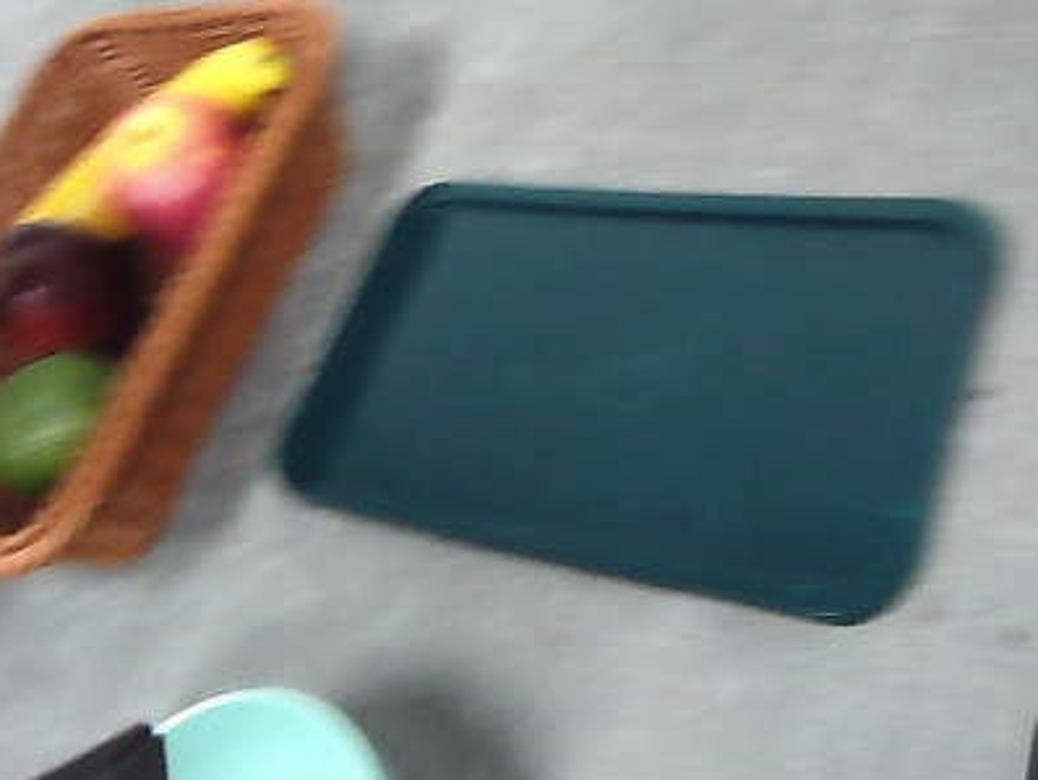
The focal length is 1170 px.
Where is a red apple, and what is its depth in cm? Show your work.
Position in the image: (63, 290)
Opposite edges: (61, 228), (61, 350)
Apparent span = 350 - 228 = 122 px
True span ≈ 5.3 cm
Depth = focal length · true span / apparent span = 1170 · 5.3 / 122 = 50.8 cm
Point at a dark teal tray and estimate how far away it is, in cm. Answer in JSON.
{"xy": [671, 390], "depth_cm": 43.3}
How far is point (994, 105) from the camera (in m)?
0.444
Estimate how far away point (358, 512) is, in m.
0.459
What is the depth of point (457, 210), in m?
0.524
